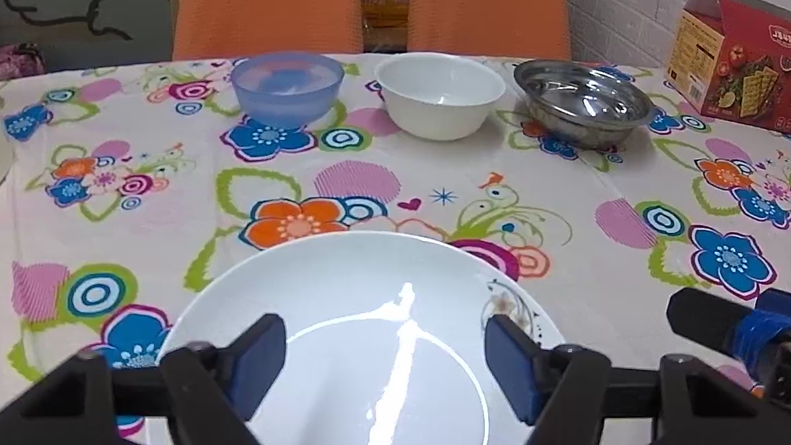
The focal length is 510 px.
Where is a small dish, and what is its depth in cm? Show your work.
Pixel: (293, 79)
Endpoints: (234, 90), (338, 90)
Size in the image = 338 − 234 = 104 px
Real size ≈ 8.7 cm
Distance from the camera = focal length × real size / size in the image = 510 × 8.7 / 104 = 42.7 cm
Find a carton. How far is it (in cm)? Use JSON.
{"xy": [746, 60], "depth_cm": 51.0}
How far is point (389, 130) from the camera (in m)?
0.44
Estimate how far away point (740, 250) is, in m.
0.35
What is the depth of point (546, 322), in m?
0.22
